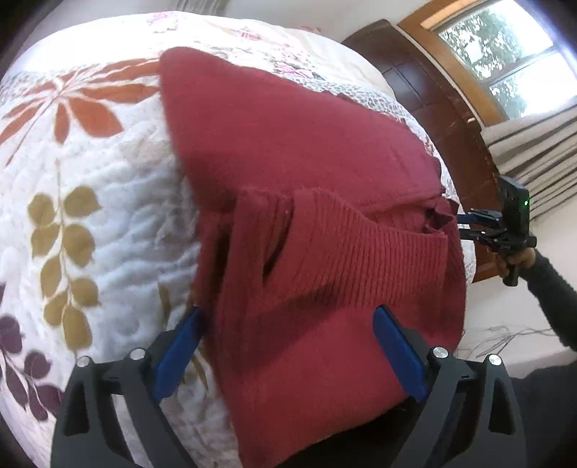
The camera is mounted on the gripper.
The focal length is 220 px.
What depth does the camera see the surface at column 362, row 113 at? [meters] approximately 0.230 m
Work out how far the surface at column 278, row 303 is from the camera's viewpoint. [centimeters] approximately 13.2 cm
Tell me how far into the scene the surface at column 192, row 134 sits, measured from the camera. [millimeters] approximately 123 mm
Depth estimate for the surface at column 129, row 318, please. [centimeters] approximately 9.5 cm
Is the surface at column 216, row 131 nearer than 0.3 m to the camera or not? yes
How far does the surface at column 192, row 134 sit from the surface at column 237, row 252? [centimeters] approximately 8.5 cm
